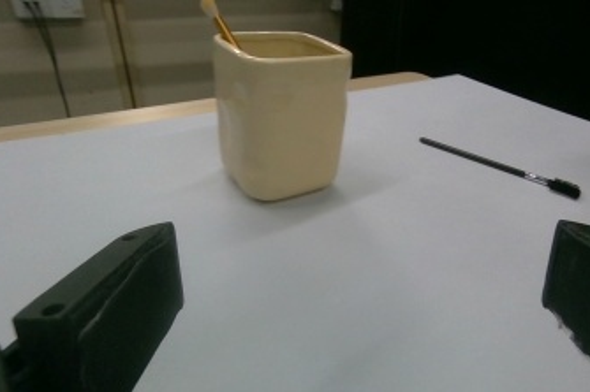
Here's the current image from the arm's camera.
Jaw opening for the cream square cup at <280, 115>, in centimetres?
9.5 centimetres

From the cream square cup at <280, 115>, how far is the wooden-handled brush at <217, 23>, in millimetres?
86 millimetres

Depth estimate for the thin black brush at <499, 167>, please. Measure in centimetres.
38.4 centimetres

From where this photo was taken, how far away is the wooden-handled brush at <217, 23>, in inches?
10.7 inches

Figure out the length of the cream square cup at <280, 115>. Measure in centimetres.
13.4 centimetres

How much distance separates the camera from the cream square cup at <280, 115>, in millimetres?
254 millimetres

